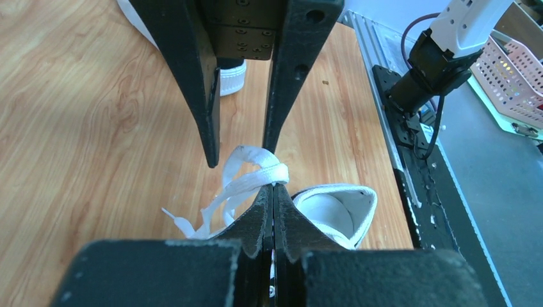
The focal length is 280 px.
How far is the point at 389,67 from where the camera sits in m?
0.597

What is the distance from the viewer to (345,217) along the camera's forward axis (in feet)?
0.933

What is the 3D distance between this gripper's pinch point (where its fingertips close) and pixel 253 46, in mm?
85

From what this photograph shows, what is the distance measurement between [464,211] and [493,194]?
11.1 cm

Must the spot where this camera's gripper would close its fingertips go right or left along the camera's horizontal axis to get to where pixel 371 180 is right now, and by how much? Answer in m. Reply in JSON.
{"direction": "right", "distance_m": 0.134}

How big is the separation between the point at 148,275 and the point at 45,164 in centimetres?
27.7

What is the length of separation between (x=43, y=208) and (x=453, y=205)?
19.92 inches

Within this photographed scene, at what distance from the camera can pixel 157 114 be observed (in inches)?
12.11

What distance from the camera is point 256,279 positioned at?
4.7 centimetres

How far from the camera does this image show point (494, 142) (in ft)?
1.992

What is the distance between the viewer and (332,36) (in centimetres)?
57.3

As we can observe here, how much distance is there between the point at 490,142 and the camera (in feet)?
1.958

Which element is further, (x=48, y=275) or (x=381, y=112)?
(x=381, y=112)

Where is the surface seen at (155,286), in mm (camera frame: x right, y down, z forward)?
(-13, 14, 30)

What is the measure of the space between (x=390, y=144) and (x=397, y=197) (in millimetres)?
101

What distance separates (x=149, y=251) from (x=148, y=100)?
317mm

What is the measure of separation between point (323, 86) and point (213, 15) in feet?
1.155

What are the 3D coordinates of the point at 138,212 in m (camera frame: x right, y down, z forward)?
(-0.123, 0.050, 0.246)

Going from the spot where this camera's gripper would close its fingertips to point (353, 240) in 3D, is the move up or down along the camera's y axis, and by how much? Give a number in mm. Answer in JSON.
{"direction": "down", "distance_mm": 51}

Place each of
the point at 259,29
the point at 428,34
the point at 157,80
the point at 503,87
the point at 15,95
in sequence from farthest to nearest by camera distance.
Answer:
the point at 503,87
the point at 428,34
the point at 157,80
the point at 15,95
the point at 259,29

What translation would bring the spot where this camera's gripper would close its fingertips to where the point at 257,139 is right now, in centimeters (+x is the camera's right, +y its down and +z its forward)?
(-2.3, -3.9, 19.7)

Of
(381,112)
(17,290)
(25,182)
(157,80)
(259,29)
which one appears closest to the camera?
(259,29)

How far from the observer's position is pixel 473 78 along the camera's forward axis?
755mm

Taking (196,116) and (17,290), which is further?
(17,290)

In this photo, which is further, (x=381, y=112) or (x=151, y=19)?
(x=381, y=112)

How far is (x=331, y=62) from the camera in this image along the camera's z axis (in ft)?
1.691

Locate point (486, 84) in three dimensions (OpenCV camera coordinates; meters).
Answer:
(0.562, -0.193, 0.731)
